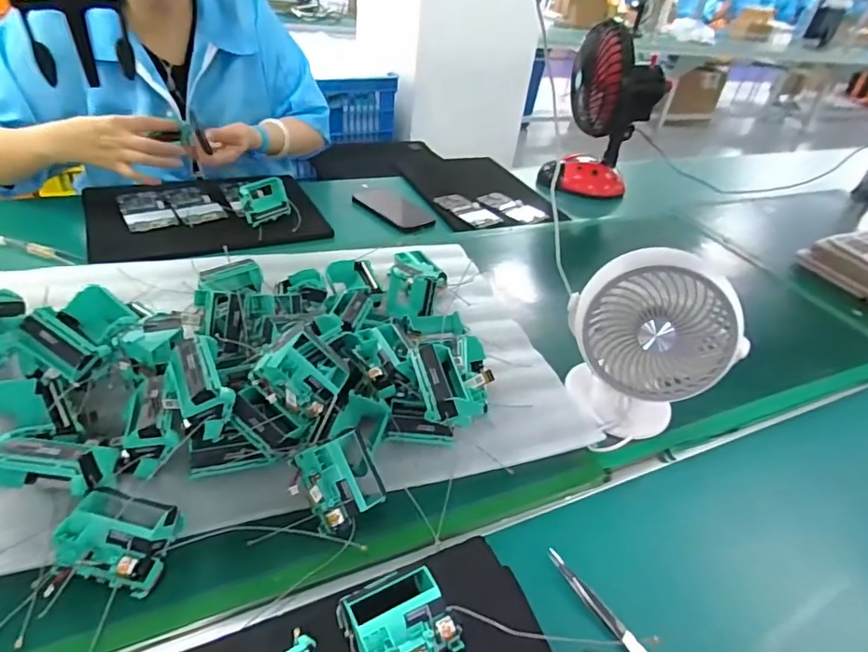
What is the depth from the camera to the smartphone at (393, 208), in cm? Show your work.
Edges: (361, 190), (426, 227)
Physical size across the line of sight ~ 13.8 cm
Apparent size = sqrt((426 - 361)**2 + (227 - 190)**2) = 75 px
Focal length ~ 530 px
Distance from the camera = focal length * physical size / apparent size = 530 * 13.8 / 75 = 97.5 cm
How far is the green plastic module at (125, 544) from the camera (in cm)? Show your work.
Edges: (55, 529), (163, 572)
Physical size across the line of sight ~ 8.5 cm
Apparent size = sqrt((163 - 55)**2 + (572 - 529)**2) = 116 px
Distance from the camera = focal length * physical size / apparent size = 530 * 8.5 / 116 = 38.8 cm
